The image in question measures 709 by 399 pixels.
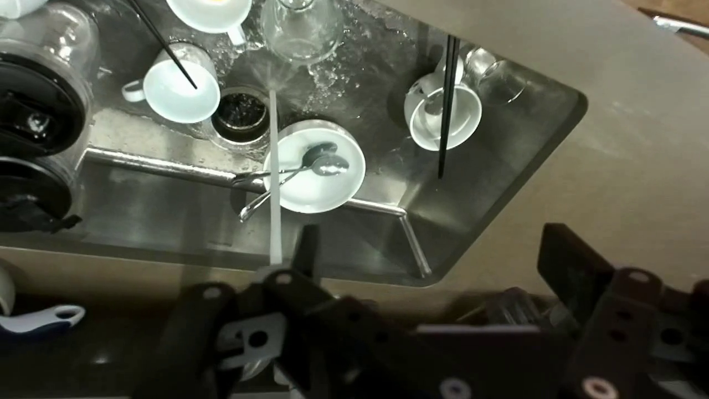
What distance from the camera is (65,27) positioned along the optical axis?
0.404 metres

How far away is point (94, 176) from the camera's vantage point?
1.914 ft

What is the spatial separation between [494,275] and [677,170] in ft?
1.023

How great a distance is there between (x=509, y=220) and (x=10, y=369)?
697 mm

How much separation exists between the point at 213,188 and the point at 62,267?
22.8 cm

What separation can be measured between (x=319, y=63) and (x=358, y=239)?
0.305 m

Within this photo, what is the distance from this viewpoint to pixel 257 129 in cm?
59.9

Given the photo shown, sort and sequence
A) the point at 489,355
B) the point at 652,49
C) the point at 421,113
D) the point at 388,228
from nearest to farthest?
the point at 489,355, the point at 652,49, the point at 421,113, the point at 388,228

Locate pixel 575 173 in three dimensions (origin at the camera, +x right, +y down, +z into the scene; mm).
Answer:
(306, -39, 572)

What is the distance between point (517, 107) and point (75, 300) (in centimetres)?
67.8

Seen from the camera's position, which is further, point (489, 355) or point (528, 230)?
point (528, 230)

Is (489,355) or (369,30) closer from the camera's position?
(489,355)

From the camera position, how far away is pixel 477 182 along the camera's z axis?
62.2cm

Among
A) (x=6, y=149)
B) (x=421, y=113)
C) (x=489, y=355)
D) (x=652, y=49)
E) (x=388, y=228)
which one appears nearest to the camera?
(x=489, y=355)

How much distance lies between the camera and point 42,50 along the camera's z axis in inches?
14.63

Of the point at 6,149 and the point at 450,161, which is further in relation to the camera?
the point at 450,161

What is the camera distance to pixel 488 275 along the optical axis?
706 millimetres

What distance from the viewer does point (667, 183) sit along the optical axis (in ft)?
2.032

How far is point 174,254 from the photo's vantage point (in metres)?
0.574

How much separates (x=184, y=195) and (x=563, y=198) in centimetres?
57.7

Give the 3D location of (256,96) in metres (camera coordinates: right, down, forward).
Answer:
(-0.139, -0.144, 0.559)

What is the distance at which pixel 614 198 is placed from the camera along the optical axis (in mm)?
625

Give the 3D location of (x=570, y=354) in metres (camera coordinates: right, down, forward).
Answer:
(0.045, 0.032, 0.085)
